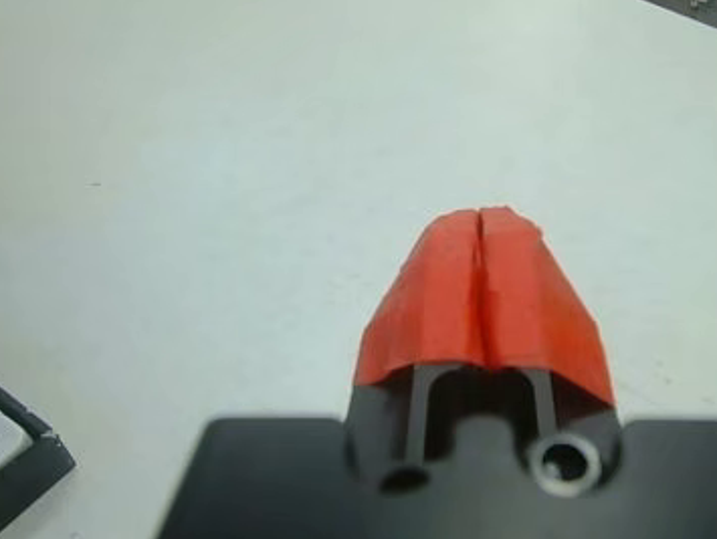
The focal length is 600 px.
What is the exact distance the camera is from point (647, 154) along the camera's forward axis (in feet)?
1.10

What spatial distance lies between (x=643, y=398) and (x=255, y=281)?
163 mm

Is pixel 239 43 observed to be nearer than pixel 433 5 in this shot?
Yes

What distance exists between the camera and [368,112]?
1.153 ft

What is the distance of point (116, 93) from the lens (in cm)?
35.1

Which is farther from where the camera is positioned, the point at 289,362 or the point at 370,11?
the point at 370,11

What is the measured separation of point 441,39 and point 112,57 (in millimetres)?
204

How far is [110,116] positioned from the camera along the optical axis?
0.34m

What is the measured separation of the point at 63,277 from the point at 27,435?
0.282 ft

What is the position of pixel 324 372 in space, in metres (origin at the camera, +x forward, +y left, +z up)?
(0.228, 0.012, -0.038)

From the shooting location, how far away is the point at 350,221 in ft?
0.94

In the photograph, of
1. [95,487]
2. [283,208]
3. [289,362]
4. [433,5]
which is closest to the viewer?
[95,487]

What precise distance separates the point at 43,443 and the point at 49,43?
27.7 centimetres

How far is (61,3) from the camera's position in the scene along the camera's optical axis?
0.42m

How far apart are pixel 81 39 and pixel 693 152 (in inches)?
14.54

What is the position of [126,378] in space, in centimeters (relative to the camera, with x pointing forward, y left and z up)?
(22.7, 7.8, -3.8)

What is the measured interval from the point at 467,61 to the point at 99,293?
0.889 feet

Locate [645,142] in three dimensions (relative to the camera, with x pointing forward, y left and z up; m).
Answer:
(0.345, -0.174, 0.079)

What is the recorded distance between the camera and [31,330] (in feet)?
0.79

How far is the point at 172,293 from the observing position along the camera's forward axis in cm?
25.4

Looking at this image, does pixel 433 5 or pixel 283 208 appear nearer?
pixel 283 208

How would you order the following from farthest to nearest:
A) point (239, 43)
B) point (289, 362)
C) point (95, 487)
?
1. point (239, 43)
2. point (289, 362)
3. point (95, 487)

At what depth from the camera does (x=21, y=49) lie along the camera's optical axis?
37.8 centimetres
